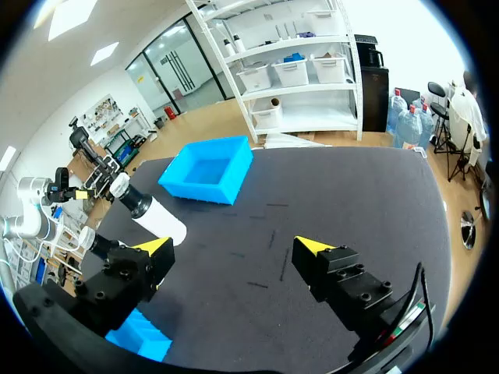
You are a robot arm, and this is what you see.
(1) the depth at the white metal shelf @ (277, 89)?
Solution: 121.6 centimetres
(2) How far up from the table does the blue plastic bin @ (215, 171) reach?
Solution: 7.1 centimetres
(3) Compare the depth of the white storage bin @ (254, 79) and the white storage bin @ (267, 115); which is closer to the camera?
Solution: the white storage bin @ (254, 79)
